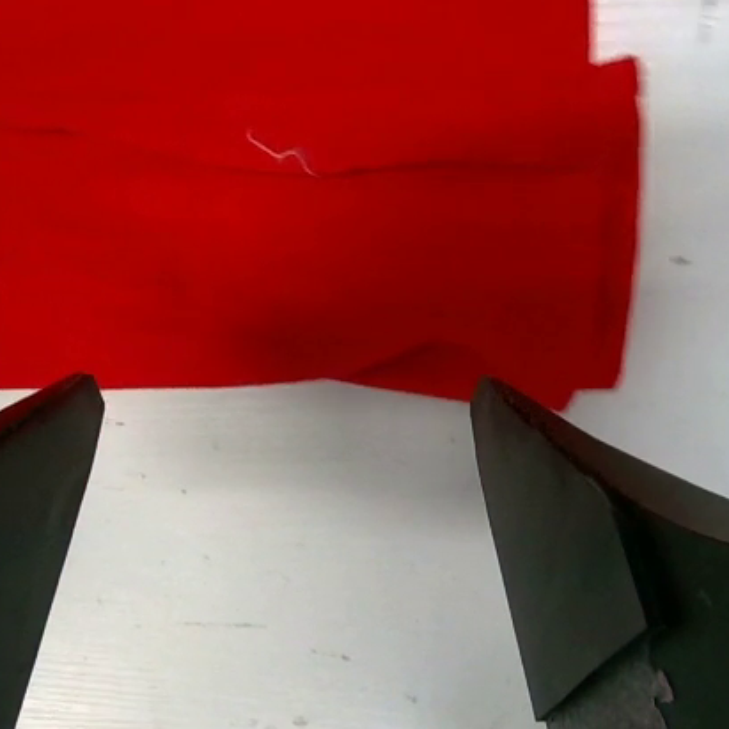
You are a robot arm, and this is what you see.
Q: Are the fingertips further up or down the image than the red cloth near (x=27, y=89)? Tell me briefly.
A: The fingertips are further down in the image.
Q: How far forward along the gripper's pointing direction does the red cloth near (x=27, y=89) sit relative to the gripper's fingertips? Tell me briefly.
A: Roughly 11.1 centimeters.
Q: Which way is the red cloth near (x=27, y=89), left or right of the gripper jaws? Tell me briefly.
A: Left, no doubt.
